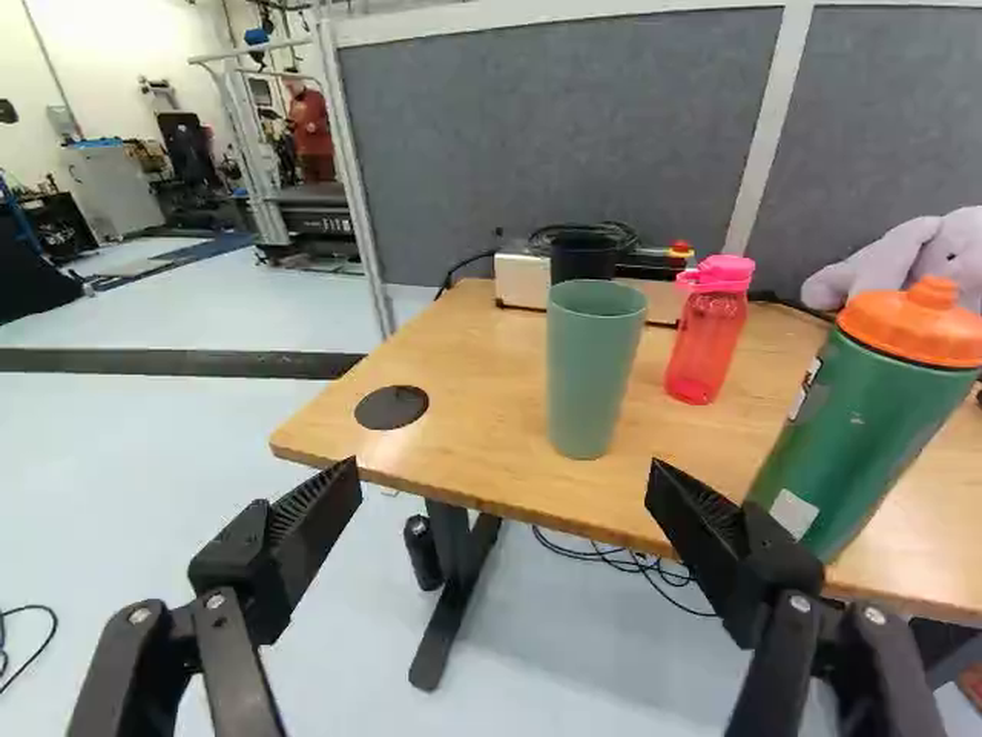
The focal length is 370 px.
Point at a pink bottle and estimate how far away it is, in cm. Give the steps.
Position in the image: (714, 313)
Edges: (695, 402), (718, 255)
Apparent span = sqrt((718 - 695)^2 + (402 - 255)^2) = 149 px
Real span: about 17.3 cm
Distance from the camera = focal length * real span / apparent span = 370 * 17.3 / 149 = 43.0 cm
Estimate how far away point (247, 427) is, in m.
1.50
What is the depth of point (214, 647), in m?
0.09
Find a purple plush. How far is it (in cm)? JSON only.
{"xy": [915, 254], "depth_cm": 46.8}
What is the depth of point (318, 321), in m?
2.35
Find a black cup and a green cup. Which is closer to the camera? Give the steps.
Black cup: at (580, 254), depth: about 45.0 cm
Green cup: at (594, 318), depth: about 28.6 cm
Compare the depths: 28.6 < 45.0
Answer: green cup
